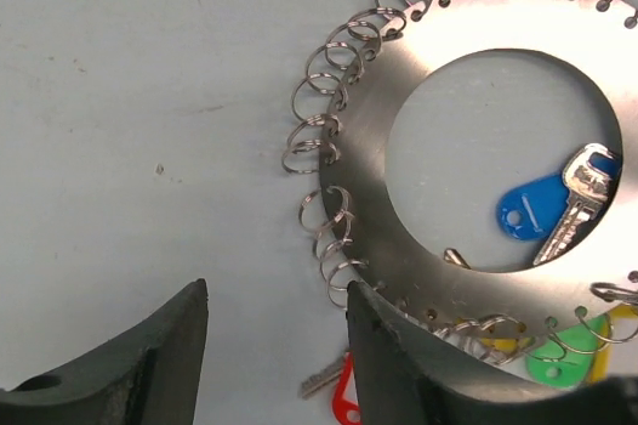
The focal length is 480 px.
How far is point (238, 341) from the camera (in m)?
0.22
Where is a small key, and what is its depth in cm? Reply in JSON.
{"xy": [330, 374], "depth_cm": 21.2}
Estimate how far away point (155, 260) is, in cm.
21.9
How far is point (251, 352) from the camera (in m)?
0.22
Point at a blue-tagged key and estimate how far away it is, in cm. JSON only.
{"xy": [529, 210], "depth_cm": 18.6}
